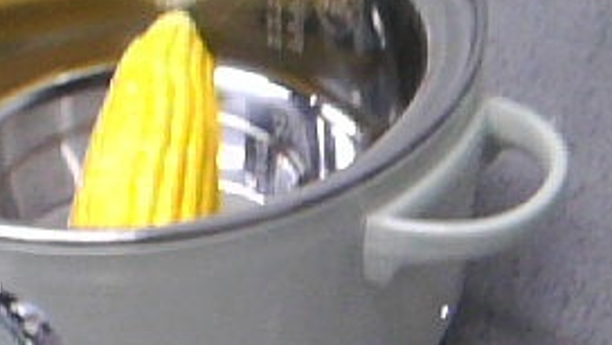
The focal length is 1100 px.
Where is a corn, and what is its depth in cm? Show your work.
Pixel: (151, 158)
Endpoints: (97, 119), (217, 119)
Apparent size = 217 - 97 = 120 px
Real size ≈ 4.5 cm
Distance from the camera = focal length * real size / apparent size = 1100 * 4.5 / 120 = 41.2 cm
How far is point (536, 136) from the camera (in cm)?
33.7
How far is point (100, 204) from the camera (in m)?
0.371
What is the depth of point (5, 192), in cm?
46.0
